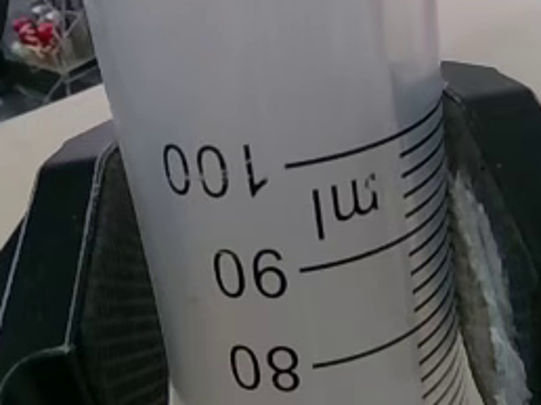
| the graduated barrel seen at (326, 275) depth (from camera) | 7.6 centimetres |
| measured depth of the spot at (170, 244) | 7.8 centimetres |
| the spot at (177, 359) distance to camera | 8.5 centimetres |
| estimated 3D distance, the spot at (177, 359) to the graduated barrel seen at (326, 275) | 1.9 centimetres |
